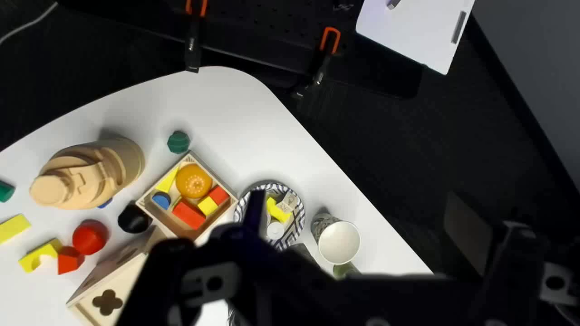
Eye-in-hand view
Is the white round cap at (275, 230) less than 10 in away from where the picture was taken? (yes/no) no
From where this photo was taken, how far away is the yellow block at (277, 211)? The distance from the camera to the yellow block at (277, 211) is 27.2 in.
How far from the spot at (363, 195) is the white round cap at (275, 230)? The spot at (363, 195) lies at a distance from the white round cap at (275, 230) of about 9.1 in.
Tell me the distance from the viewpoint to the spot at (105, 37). The image puts the spot at (105, 37) at a depth of 48.8 in.
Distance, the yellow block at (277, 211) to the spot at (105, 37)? Between the yellow block at (277, 211) and the spot at (105, 37), the distance is 40.6 in.
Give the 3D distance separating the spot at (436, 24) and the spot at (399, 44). The distance of the spot at (436, 24) from the spot at (399, 44) is about 3.6 in.
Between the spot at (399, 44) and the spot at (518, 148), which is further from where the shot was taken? In this photo, of the spot at (518, 148) and the spot at (399, 44), the more distant one is the spot at (518, 148).
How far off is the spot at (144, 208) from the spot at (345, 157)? The Euclidean distance from the spot at (345, 157) to the spot at (144, 208) measures 45.8 in.
